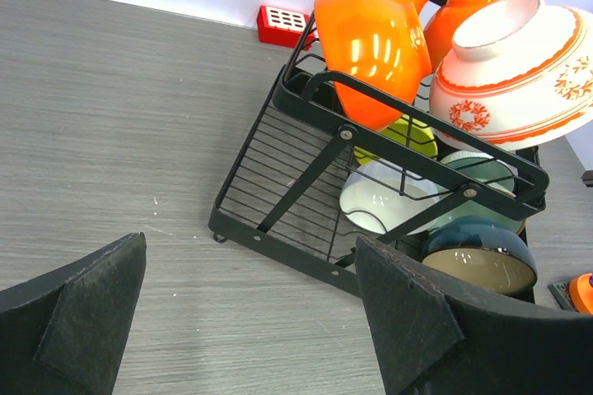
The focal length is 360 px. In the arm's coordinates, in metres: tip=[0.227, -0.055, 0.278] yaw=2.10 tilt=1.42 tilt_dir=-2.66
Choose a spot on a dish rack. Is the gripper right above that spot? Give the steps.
Dish rack: pixel (276, 210)
Spot straight below the gripper: (182, 345)
Offset right in the image ≈ 0.066 m
Offset up in the image ≈ 0.107 m
Image right, in the arm's axes = (cos(yaw), sin(yaw)) = (cos(2.10), sin(2.10)) = (-0.505, 0.863)
Image up, in the arm's axes = (-sin(yaw), cos(yaw)) = (-0.863, -0.505)
Move = offset right · image right + offset up · image up = 0.066 · (-0.505, 0.863) + 0.107 · (-0.863, -0.505) = (-0.126, 0.003) m
New position = tip + move = (0.227, -0.055) + (-0.126, 0.003) = (0.101, -0.052) m
Distance to move = √((-0.126)² + 0.003²) = 0.126 m
Lined up (within 0.02 m)? 0.126 ≥ 0.02, so no
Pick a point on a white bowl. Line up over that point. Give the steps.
White bowl: pixel (375, 206)
Spot straight below the gripper: (182, 345)
Offset right in the image ≈ 0.236 m
Offset up in the image ≈ 0.179 m
Image right, in the arm's axes = (cos(yaw), sin(yaw)) = (cos(2.10), sin(2.10)) = (-0.505, 0.863)
Image up, in the arm's axes = (-sin(yaw), cos(yaw)) = (-0.863, -0.505)
Move = offset right · image right + offset up · image up = 0.236 · (-0.505, 0.863) + 0.179 · (-0.863, -0.505) = (-0.274, 0.113) m
New position = tip + move = (0.227, -0.055) + (-0.274, 0.113) = (-0.047, 0.058) m
Distance to move = √((-0.274)² + 0.113²) = 0.296 m
Lined up before the move (within 0.02 m)? 0.296 ≥ 0.02, so no
